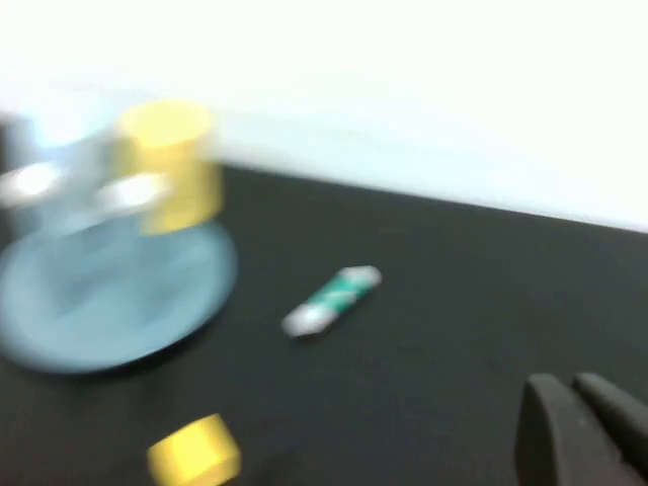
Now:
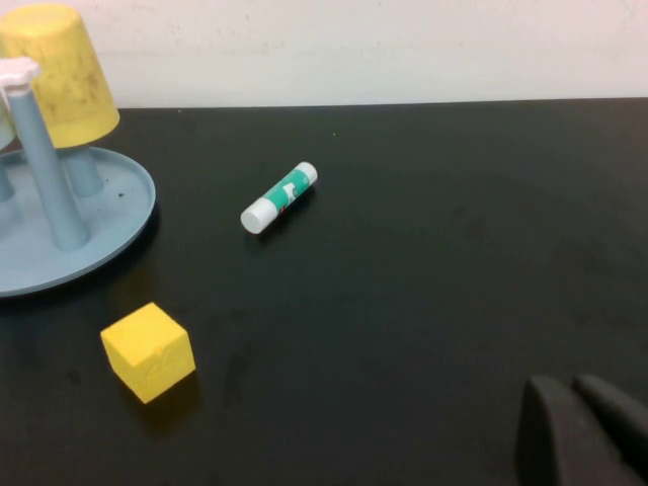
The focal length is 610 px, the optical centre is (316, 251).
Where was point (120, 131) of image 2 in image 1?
hidden
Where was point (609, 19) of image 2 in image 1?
out of view
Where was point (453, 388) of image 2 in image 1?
out of view
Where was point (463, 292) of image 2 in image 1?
[476, 438]
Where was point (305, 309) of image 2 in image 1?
[337, 429]
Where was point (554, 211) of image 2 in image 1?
[571, 362]
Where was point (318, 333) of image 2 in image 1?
[345, 458]
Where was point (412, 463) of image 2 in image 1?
out of view
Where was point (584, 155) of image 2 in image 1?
[611, 301]
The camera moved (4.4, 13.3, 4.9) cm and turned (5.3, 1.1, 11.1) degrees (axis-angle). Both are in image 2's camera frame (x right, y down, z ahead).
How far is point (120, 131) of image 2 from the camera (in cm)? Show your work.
Same point in image 1: hidden, so can't triangulate
Depth by eye: about 57.4 cm
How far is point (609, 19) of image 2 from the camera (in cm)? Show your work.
Same point in image 1: out of view, so can't triangulate
Depth by eye: about 58.9 cm
